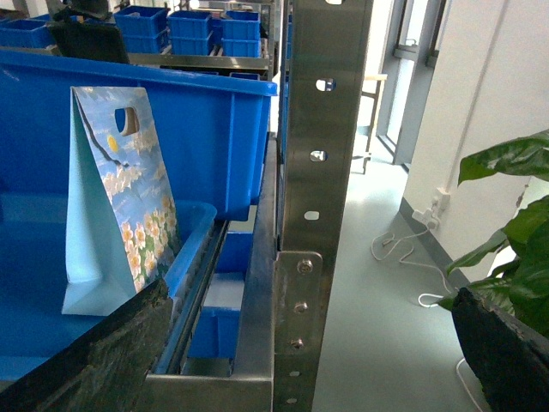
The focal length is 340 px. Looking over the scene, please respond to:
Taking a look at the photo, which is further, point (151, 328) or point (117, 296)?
point (117, 296)

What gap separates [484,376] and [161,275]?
261mm

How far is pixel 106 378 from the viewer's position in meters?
0.069

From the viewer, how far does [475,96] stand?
4.190 feet

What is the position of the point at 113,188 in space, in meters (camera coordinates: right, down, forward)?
(-0.111, -0.016, 0.227)

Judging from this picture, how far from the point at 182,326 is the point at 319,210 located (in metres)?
0.129

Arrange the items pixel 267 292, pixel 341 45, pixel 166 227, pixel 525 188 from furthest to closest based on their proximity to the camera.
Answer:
pixel 525 188, pixel 166 227, pixel 267 292, pixel 341 45

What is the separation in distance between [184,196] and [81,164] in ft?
0.672

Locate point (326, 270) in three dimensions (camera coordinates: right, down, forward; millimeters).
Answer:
(38, 49, 293)

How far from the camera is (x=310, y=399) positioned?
38.3cm

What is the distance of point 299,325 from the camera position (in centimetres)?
31.9

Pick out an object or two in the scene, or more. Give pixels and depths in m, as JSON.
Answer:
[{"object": "potted plant", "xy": [515, 222], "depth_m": 0.816}, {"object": "steel upright post", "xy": [329, 130], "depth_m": 0.235}]

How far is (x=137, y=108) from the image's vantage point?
0.931 feet

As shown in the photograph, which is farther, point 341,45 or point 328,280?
point 328,280

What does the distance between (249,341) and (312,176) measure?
0.398 ft

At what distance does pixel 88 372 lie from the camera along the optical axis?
0.213 feet

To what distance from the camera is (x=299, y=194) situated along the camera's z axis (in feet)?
0.852

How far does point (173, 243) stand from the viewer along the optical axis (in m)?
0.343
